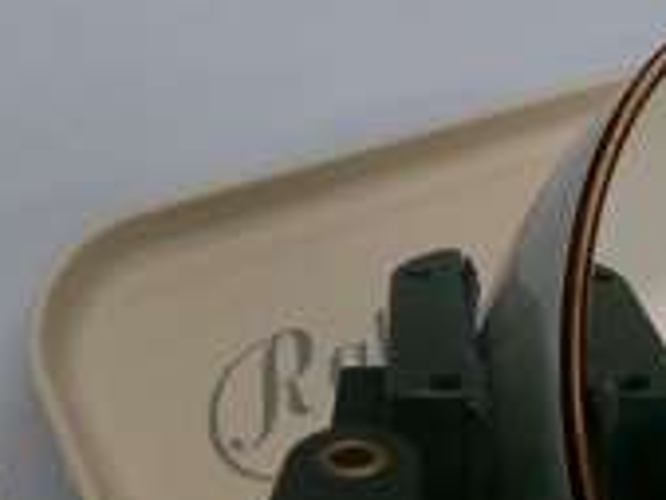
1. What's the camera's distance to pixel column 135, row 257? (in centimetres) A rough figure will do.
~20 centimetres
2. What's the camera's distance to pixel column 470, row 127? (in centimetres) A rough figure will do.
~24 centimetres
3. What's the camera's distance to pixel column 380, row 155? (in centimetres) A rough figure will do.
~23 centimetres
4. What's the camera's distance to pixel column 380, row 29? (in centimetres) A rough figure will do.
~27 centimetres
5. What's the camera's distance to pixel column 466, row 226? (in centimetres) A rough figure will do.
~23 centimetres
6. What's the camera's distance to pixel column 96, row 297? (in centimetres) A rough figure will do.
~19 centimetres
